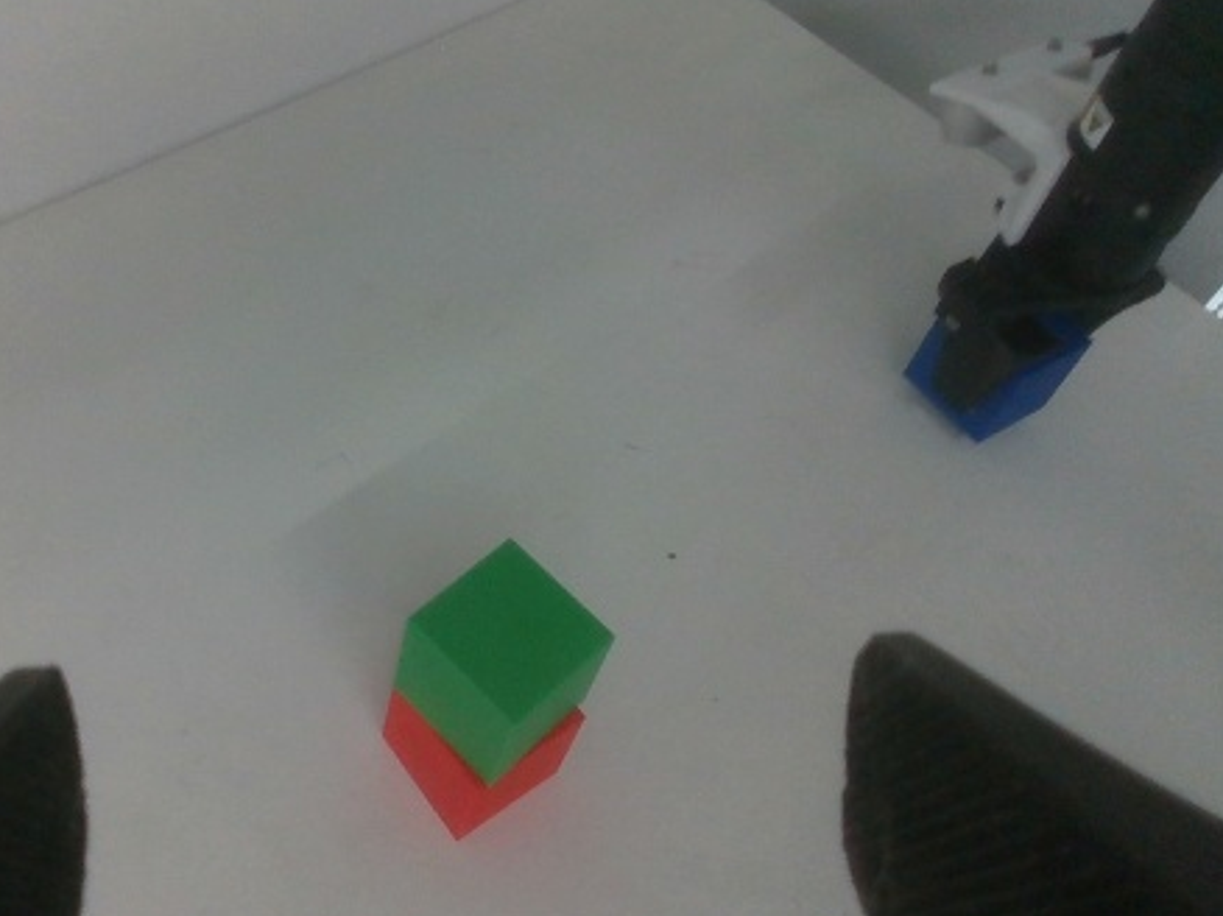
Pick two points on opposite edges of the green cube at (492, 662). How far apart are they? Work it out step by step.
Actual span ≈ 6.6 cm
Edge pixels: (431, 724), (566, 589)
Span in pixels = √((566 - 431)² + (724 - 589)²) = 191 px
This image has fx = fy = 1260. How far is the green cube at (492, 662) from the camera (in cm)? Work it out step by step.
Distance = focal length × actual span / span in pixels = 1260 × 6.6 / 191 = 43.5 cm
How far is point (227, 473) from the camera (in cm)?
56.6
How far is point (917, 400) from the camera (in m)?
0.635
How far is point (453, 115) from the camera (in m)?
0.739
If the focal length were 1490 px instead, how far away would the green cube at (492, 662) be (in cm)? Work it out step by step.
Distance = focal length × actual span / span in pixels = 1490 × 6.6 / 191 = 51.5 cm
